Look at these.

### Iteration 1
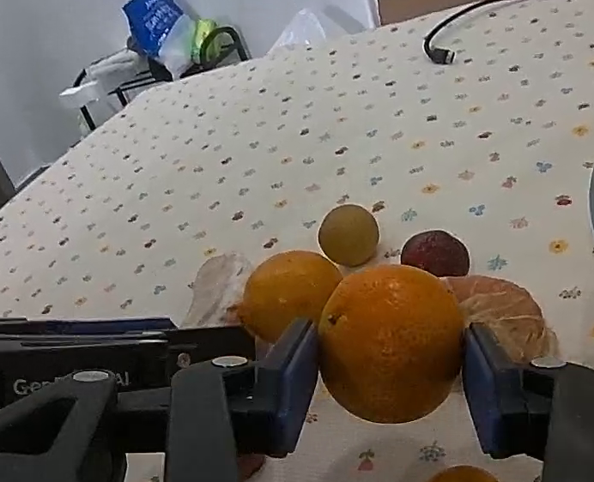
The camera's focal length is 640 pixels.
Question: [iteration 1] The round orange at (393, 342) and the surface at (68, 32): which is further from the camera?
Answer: The surface at (68, 32), I'd say.


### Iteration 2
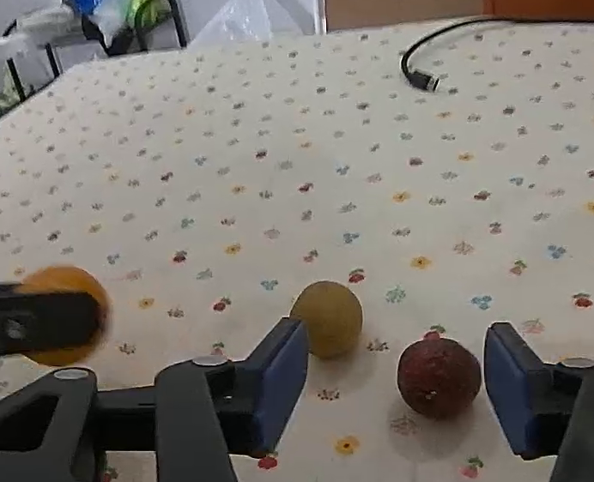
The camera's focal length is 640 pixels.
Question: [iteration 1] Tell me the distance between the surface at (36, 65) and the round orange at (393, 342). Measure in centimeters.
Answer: Roughly 263.2 cm in a straight line.

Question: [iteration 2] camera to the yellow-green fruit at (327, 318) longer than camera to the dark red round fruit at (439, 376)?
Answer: Yes.


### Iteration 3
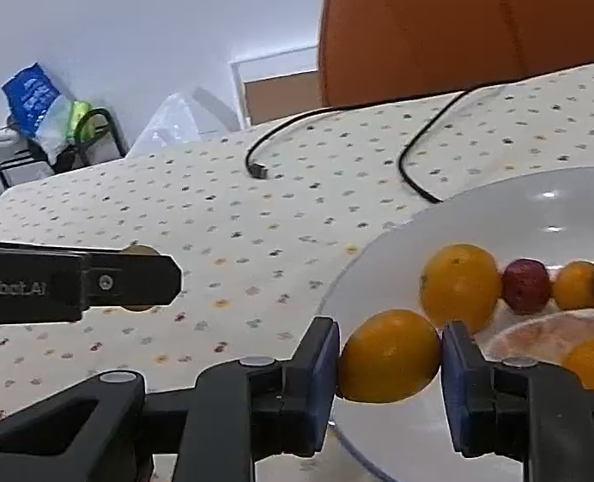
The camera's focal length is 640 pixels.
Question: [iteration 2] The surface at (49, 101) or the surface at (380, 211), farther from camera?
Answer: It would be the surface at (49, 101).

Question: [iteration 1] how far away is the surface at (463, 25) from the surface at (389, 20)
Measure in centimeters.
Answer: 127.8 cm or so.

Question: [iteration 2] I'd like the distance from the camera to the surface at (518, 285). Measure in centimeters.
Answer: I'd say 22.5 cm.

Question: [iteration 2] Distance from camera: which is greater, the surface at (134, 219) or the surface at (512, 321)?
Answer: The farther one is the surface at (134, 219).

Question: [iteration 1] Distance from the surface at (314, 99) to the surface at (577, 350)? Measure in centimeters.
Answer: approx 30.5 cm

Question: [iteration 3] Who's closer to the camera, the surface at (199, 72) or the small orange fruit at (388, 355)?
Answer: Pretty sure it's the small orange fruit at (388, 355).

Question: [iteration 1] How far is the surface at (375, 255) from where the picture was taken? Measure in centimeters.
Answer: 27.0 cm or so.

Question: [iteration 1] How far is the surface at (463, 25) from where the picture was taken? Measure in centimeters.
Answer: Roughly 47.2 cm from the viewpoint.

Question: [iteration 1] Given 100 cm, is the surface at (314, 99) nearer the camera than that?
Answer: Yes.

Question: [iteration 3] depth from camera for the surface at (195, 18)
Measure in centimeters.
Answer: About 177.4 cm.

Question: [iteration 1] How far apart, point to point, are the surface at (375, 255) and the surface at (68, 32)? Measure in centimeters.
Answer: Roughly 229.9 cm in a straight line.

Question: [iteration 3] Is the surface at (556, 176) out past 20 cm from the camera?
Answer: Yes.

